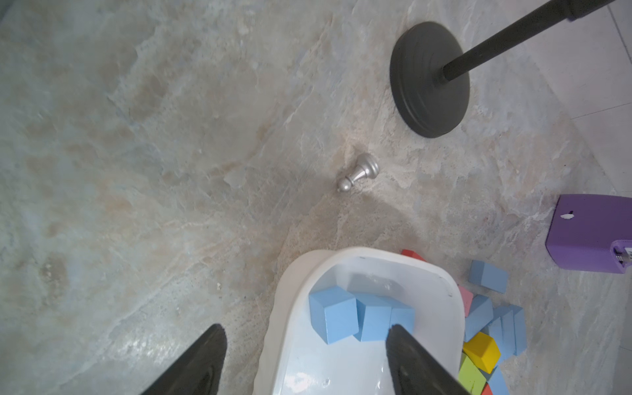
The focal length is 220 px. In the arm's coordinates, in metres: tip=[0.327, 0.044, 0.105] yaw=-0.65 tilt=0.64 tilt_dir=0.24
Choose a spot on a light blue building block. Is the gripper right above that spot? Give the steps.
Light blue building block: pixel (374, 309)
Spot straight below the gripper: (259, 276)
Error right in the picture ≈ 0.092 m
Error up in the picture ≈ -0.030 m
Picture right, in the arm's axes = (cos(yaw), sin(yaw)) = (cos(-0.65), sin(-0.65)) = (0.796, -0.605)
Picture up, in the arm's axes = (-sin(yaw), cos(yaw)) = (0.605, 0.796)
Move = error right * picture right + error up * picture up = 0.092 * (0.796, -0.605) + (-0.030) * (0.605, 0.796) = (0.055, -0.080) m
New position = tip + move = (0.327, 0.044) + (0.055, -0.080) = (0.382, -0.036) m
Distance to move = sqrt(0.055^2 + (-0.080)^2) = 0.097 m
Lined up (within 0.02 m)? 0.097 >= 0.02, so no
